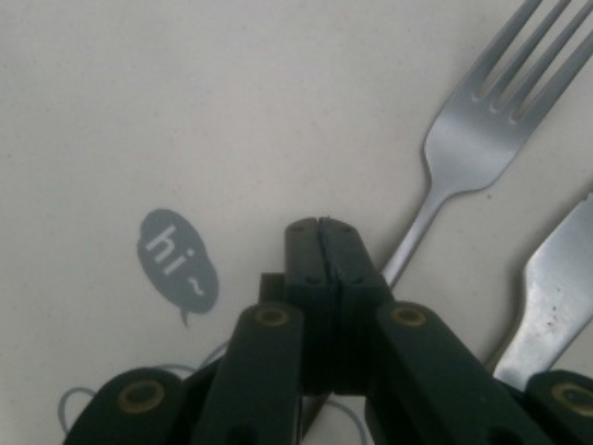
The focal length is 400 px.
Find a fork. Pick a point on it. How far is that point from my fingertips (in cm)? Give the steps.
Where the fingertips would meet: at (312, 246), depth ≈ 11.2 cm
Fork: at (484, 125), depth ≈ 11.3 cm
Forward = object depth − fingertip depth = 11.3 − 11.2 = 0.1 cm
Right of the fingertips ≈ 4.9 cm
Down from the fingertips ≈ -3.4 cm
Distance = √(forward² + right² + down²) = √(0.1² + 4.9² + (-3.4)²) = 6.0 cm
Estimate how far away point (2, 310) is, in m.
0.116
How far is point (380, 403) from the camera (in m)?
0.068
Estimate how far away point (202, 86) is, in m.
0.120
